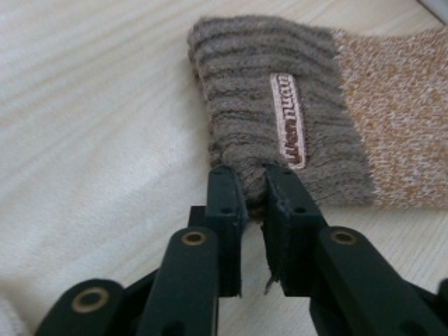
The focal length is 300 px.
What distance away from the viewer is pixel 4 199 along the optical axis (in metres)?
0.103

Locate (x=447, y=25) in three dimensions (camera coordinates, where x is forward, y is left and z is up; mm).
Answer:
(176, -131, 83)

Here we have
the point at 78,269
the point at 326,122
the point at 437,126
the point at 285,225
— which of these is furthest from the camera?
the point at 437,126

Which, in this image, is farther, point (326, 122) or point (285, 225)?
point (326, 122)

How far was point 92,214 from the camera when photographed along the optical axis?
0.108 meters

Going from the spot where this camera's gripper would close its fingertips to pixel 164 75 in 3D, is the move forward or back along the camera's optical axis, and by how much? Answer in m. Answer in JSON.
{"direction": "forward", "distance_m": 0.020}

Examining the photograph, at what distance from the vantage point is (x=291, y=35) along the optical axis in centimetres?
13.8

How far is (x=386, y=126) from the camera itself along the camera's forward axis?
136 mm

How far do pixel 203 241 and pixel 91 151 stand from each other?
0.069 meters

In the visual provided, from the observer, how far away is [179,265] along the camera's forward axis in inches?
2.39

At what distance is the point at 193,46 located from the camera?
12.2cm

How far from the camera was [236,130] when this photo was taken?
10.4 centimetres

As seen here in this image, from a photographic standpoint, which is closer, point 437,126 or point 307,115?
point 307,115

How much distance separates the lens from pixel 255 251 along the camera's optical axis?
0.323 ft

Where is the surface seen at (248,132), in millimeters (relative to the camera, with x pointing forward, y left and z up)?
(105, -8, 12)

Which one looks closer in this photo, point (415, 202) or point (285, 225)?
point (285, 225)

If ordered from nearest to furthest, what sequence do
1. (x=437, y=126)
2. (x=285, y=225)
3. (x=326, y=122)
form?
(x=285, y=225) < (x=326, y=122) < (x=437, y=126)

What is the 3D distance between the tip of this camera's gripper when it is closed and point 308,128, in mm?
33

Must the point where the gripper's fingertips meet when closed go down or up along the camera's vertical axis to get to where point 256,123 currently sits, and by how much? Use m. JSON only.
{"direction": "up", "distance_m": 0.024}

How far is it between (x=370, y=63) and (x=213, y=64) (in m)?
0.090

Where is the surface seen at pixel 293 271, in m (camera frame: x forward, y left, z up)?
(0.077, -0.018, -0.026)

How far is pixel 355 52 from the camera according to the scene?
0.514 ft

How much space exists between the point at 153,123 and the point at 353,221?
0.286 ft

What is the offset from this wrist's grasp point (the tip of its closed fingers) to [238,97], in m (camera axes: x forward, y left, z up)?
(0.001, 0.005, 0.034)

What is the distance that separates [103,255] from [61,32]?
96mm

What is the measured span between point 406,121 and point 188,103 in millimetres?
101

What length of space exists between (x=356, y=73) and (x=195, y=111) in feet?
0.272
